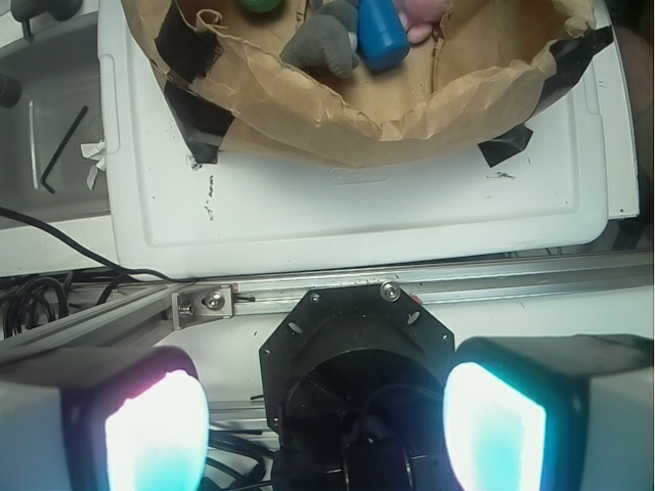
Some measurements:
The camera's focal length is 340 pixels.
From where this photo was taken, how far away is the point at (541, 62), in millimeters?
~139 millimeters
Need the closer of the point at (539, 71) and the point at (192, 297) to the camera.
the point at (539, 71)
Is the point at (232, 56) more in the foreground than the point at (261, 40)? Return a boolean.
true
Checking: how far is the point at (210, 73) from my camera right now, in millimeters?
~155 millimeters
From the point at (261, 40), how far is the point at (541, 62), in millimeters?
~206 millimeters
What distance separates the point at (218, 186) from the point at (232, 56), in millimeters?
~154 millimeters
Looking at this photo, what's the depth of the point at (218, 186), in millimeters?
~290 millimeters
